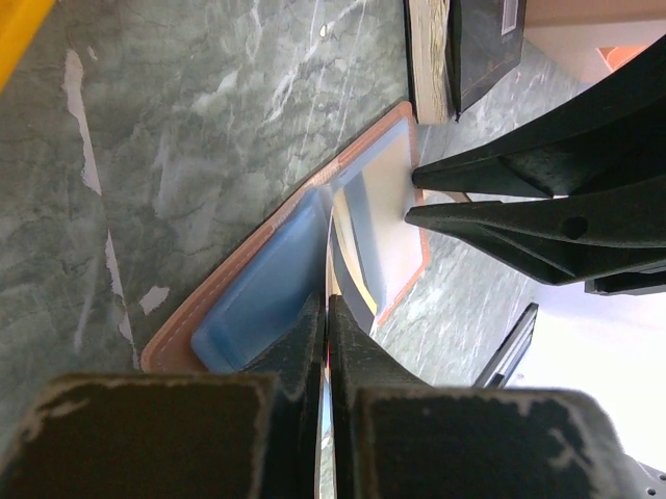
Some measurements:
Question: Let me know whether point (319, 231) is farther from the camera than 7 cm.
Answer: yes

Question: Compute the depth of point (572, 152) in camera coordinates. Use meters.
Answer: 0.155 m

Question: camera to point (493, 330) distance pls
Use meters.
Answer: 0.470 m

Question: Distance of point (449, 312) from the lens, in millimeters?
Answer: 326 mm

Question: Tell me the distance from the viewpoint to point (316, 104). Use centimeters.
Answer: 14.9 cm

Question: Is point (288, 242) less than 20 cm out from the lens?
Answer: yes

